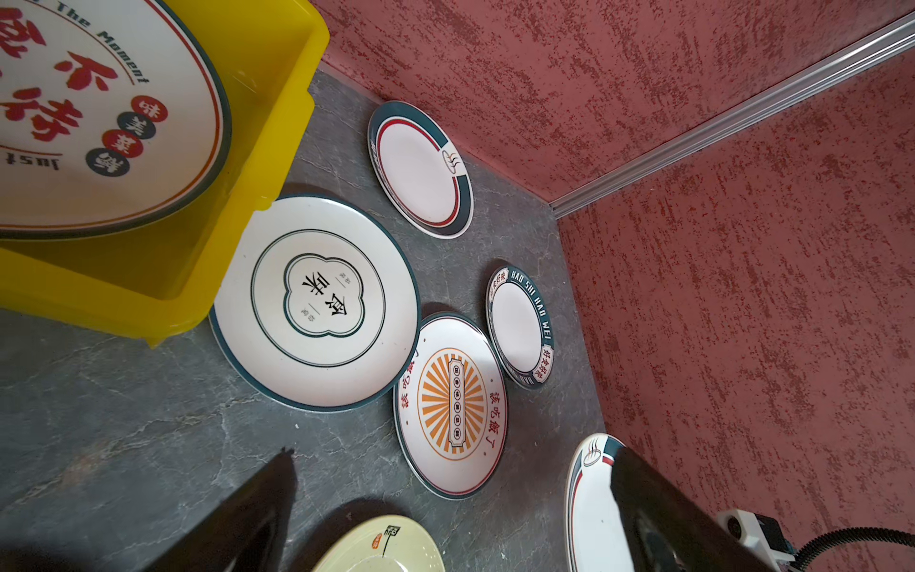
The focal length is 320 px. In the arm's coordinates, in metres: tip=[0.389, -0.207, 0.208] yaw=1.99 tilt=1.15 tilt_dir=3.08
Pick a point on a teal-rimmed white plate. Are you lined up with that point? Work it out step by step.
Teal-rimmed white plate: pixel (417, 163)
Where the gripper would land if lowered vertically: (238, 465)
Gap right in the image: about 0.125 m
Gap up in the image: about 0.342 m
Image right, in the arm's axes = (cos(yaw), sin(yaw)) = (cos(1.99), sin(1.99)) = (-0.407, 0.913)
Image up, in the arm's axes = (-sin(yaw), cos(yaw)) = (-0.913, -0.407)
Move = gap right * image right + gap up * image up = 0.125 * (-0.407, 0.913) + 0.342 * (-0.913, -0.407) = (-0.363, -0.025) m
Goal = tip + move = (0.389, -0.207) + (-0.363, -0.025) = (0.026, -0.232) m
Distance to move = sqrt((-0.363)^2 + (-0.025)^2) = 0.364 m
Lined up (within 0.02 m)? 0.364 >= 0.02, so no
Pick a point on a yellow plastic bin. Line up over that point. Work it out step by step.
Yellow plastic bin: pixel (128, 299)
Where the gripper would land if lowered vertically: (238, 465)
Gap right in the image: about -0.081 m
Gap up in the image: about 0.056 m
Image right, in the arm's axes = (cos(yaw), sin(yaw)) = (cos(1.99), sin(1.99)) = (-0.407, 0.913)
Image up, in the arm's axes = (-sin(yaw), cos(yaw)) = (-0.913, -0.407)
Move = gap right * image right + gap up * image up = -0.081 * (-0.407, 0.913) + 0.056 * (-0.913, -0.407) = (-0.018, -0.097) m
Goal = tip + move = (0.389, -0.207) + (-0.018, -0.097) = (0.371, -0.304) m
Distance to move = sqrt((-0.018)^2 + (-0.097)^2) = 0.099 m
Lined up before moving (within 0.02 m)? 0.099 >= 0.02, so no
